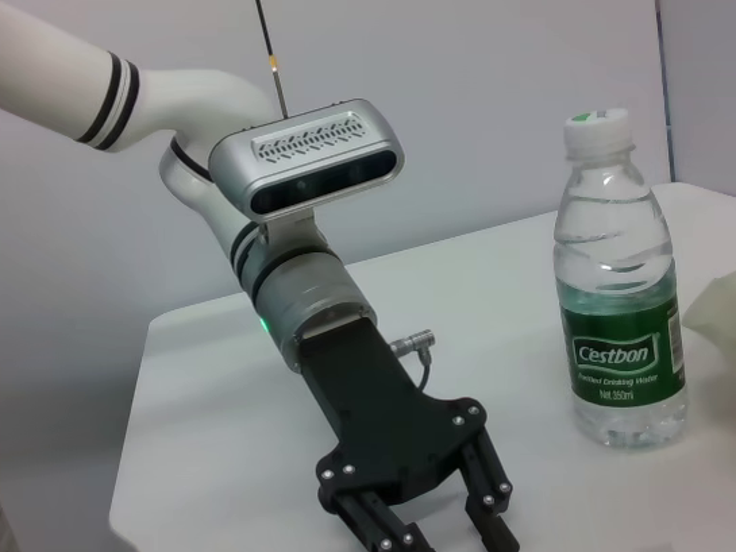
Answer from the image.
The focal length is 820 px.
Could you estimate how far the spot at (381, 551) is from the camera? I'd estimate 34.5 centimeters.
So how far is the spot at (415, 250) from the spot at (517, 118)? I'd say 17.5 centimeters.
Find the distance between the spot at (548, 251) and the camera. It's 77.6 centimeters away.
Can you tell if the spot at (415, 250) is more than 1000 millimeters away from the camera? Nope.
